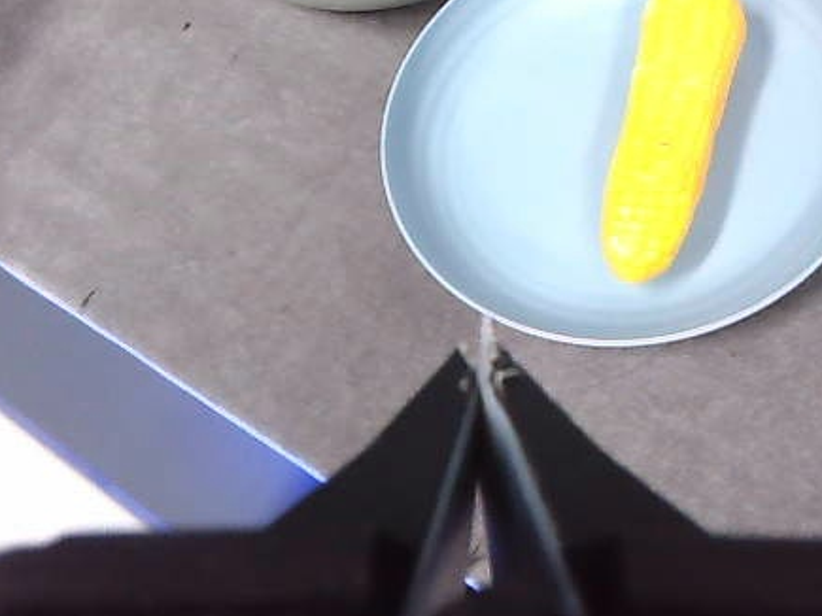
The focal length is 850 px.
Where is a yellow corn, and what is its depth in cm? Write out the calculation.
Position in the image: (690, 40)
Endpoints: (624, 118), (713, 137)
Apparent size = √((713 − 624)² + (137 − 118)²) = 91 px
Physical size ≈ 3.4 cm
Distance from the camera = focal length × physical size ÷ apparent size = 850 × 3.4 ÷ 91 = 31.8 cm
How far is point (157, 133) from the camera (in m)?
0.432
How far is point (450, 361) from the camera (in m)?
0.123
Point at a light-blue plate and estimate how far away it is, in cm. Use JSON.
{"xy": [507, 102], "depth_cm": 38.2}
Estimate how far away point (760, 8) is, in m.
0.367
